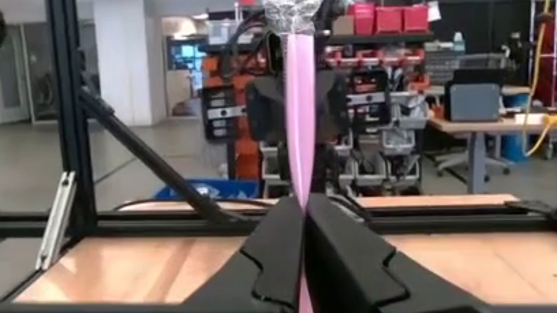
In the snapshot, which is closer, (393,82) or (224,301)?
(224,301)

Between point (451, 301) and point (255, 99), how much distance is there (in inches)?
14.24

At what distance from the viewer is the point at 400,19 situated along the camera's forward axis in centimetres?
219.7

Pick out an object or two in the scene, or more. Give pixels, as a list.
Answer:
- pink utensil (298, 122)

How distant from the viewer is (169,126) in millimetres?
4926

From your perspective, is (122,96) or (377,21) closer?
(377,21)

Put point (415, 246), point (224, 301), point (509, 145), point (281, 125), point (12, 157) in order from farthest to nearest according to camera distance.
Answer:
point (12, 157)
point (509, 145)
point (415, 246)
point (281, 125)
point (224, 301)

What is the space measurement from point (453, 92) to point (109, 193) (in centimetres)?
267.5

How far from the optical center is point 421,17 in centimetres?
219.7

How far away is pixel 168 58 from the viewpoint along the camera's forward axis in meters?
4.929

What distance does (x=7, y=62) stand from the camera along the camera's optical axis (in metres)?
4.833

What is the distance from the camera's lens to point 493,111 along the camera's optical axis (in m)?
2.270

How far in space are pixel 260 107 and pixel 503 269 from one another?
38.1cm

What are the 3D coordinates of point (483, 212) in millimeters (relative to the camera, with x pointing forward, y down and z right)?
(724, 88, 327)

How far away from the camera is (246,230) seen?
2.263 ft

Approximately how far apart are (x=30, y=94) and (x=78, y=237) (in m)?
4.967

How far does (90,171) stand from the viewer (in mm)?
692

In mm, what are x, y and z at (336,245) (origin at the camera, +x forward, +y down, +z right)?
(78, 15, 10)
